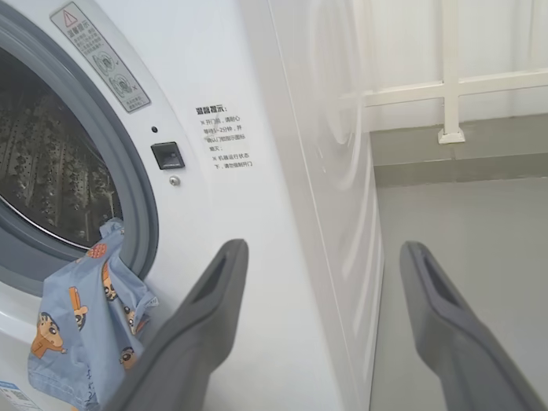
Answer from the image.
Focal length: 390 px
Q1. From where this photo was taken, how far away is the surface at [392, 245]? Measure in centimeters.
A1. Roughly 90.9 centimeters

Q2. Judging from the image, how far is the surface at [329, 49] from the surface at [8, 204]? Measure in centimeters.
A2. Roughly 47.2 centimeters

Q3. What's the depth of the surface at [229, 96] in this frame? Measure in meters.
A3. Roughly 0.258 meters

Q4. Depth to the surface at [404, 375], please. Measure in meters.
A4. Roughly 0.601 meters

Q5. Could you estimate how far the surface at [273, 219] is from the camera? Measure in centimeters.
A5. Roughly 30.0 centimeters

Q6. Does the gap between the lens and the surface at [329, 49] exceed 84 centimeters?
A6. No

